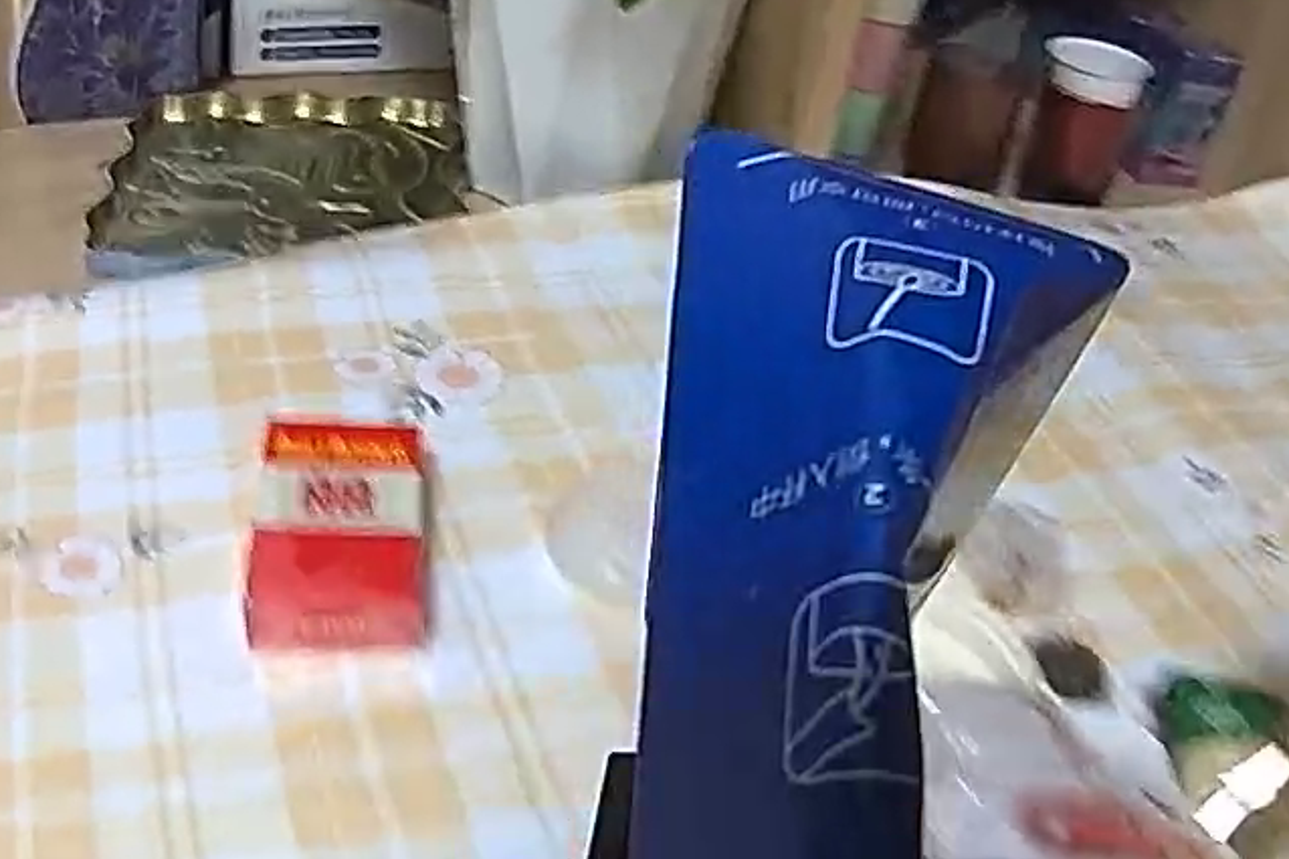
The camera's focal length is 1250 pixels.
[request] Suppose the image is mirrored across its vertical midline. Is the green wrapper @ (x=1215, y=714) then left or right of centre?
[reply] left
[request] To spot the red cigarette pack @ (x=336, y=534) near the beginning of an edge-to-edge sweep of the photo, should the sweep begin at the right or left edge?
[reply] left
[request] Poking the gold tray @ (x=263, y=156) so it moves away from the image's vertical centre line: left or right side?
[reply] right
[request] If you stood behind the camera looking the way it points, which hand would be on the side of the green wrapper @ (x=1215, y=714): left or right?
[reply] right
